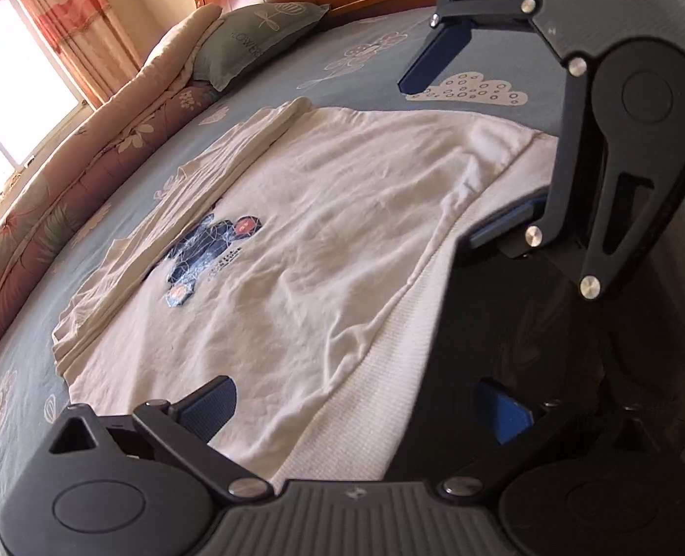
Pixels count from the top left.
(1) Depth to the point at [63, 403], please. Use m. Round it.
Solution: 0.28 m.
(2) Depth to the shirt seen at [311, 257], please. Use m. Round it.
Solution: 0.23 m.
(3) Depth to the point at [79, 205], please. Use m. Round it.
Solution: 0.80 m.
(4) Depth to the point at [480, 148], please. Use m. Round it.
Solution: 0.24 m.
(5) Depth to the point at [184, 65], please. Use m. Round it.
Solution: 0.91 m.
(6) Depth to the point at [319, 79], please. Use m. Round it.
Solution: 0.56 m.
